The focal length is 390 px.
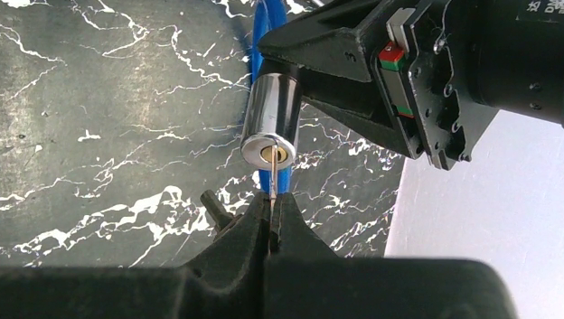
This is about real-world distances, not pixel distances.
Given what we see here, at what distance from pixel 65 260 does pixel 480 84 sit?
12.68 inches

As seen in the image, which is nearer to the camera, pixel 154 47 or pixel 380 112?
pixel 380 112

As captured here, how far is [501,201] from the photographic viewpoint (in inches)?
25.47

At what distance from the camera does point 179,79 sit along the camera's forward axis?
0.343 meters

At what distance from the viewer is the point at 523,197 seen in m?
0.624

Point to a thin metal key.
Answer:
(273, 175)

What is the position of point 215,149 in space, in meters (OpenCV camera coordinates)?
(-0.067, -0.010, 0.397)

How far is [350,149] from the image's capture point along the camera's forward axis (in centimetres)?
58.3

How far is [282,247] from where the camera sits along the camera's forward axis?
8.9 cm

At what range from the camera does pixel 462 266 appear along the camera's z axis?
3.3 centimetres

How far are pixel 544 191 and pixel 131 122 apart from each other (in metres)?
0.611

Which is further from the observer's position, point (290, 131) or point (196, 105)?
point (196, 105)

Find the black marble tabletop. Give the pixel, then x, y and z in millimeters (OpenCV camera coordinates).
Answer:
[46, 69], at (-160, -62, 269)

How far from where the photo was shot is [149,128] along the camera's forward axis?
0.337 m

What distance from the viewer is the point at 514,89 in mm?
133

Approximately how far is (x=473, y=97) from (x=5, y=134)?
282 millimetres

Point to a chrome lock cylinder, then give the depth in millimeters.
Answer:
[270, 118], 168 millimeters

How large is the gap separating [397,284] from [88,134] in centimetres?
31.4

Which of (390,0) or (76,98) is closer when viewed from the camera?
(390,0)

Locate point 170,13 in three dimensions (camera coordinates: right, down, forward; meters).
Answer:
(-0.091, -0.119, 0.319)
